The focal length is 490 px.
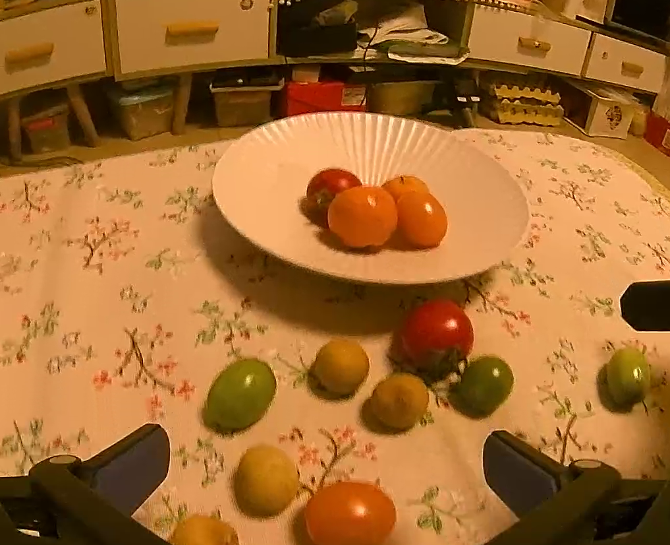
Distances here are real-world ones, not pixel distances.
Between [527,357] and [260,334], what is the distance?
151 millimetres

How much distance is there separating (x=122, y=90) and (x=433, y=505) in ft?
4.009

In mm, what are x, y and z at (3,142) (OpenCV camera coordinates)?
(-888, -374, 1077)

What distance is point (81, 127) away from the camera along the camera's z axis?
3.702 feet

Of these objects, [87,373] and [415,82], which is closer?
[87,373]

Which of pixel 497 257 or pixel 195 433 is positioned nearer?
pixel 195 433

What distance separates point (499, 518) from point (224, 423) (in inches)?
5.22

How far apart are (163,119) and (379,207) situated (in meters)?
1.075

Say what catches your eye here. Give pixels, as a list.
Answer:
- plate (276,237)

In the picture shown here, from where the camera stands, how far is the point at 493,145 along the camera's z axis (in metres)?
0.473

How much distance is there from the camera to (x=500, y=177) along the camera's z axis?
0.349m

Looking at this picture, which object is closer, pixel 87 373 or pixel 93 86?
pixel 87 373

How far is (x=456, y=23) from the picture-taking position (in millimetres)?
1227

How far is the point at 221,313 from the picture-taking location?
0.271 m

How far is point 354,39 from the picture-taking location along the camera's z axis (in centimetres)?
116.1

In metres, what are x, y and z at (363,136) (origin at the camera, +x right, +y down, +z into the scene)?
(0.024, -0.112, 0.395)

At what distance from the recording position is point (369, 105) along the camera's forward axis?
1352 mm

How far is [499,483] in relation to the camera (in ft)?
0.394
